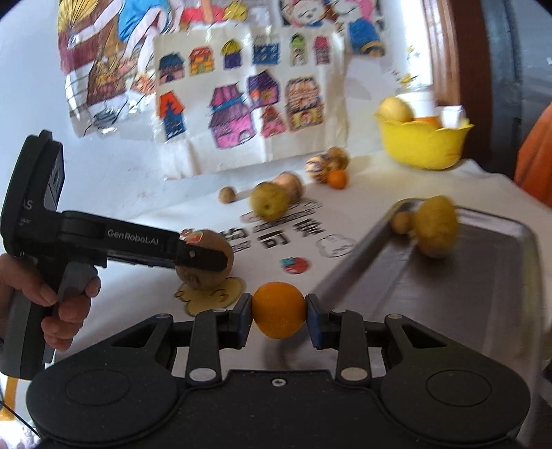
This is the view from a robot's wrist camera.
How far away from the viewer does pixel (143, 181) sit? Answer: about 40.2 cm
What's the range from the camera to pixel (118, 233)? Answer: about 13.6 cm
What distance is there between the orange @ (278, 309) and the metal tray @ (483, 276)? Answer: about 21.2 cm
The metal tray @ (483, 276) and the orange @ (278, 309): which is further from the camera? Answer: the metal tray
